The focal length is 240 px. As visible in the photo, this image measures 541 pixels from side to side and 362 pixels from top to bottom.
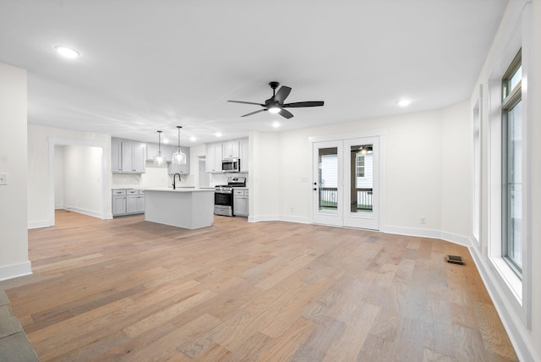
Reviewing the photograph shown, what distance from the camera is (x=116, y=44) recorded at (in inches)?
92.3

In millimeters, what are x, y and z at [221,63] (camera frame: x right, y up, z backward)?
(-561, 1351, -2752)

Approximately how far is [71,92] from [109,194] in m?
4.27

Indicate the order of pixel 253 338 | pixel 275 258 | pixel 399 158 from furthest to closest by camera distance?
pixel 399 158, pixel 275 258, pixel 253 338

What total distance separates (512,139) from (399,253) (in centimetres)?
205

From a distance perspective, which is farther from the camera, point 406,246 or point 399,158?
point 399,158

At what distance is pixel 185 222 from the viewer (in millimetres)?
5551

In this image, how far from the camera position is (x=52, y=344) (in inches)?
64.7

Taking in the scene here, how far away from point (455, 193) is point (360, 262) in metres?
2.45

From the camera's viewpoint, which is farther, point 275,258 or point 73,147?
point 73,147

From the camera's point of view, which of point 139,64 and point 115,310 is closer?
point 115,310

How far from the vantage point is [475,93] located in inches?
133

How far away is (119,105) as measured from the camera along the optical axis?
4.18 m

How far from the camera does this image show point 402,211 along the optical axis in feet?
16.2

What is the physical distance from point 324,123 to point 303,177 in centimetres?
146

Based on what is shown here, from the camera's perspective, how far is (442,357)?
1.54 meters

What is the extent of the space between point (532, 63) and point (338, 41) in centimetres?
143

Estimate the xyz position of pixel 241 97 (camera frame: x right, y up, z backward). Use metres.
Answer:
(-0.47, 1.34, -3.83)

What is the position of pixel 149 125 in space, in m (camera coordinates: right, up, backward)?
(-2.90, 1.32, -5.69)

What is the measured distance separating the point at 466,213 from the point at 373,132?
2256 mm

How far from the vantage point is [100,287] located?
2.52 metres

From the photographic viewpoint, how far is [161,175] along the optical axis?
355 inches

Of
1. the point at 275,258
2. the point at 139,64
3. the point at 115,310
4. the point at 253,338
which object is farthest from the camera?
the point at 275,258
